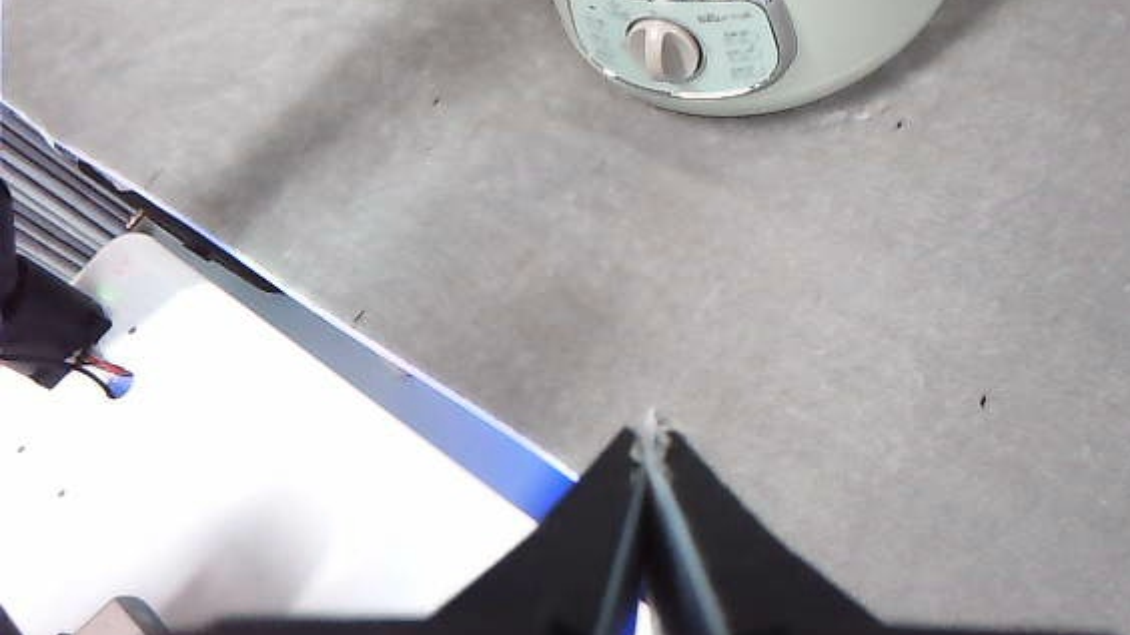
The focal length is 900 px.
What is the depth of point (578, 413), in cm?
46.1
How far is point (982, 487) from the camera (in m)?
0.40
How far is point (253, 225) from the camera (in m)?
0.58
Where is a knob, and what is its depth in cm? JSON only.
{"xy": [666, 47], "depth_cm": 44.1}
